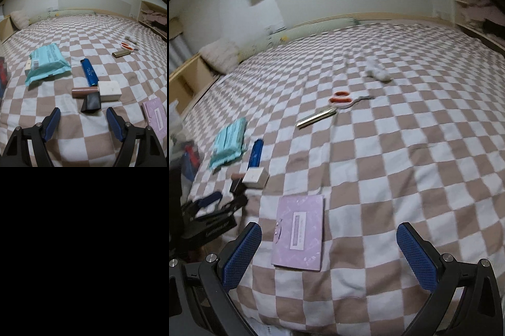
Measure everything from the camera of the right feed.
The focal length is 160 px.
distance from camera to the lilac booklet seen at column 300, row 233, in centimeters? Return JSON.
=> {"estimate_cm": 17.7}
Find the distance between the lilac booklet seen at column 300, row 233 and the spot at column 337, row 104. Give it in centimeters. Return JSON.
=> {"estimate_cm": 25.0}
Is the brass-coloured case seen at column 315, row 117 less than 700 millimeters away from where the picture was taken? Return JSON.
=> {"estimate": true}
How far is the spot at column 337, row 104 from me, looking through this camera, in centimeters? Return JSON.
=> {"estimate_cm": 30.9}
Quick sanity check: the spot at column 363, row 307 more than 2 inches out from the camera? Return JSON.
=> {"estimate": true}
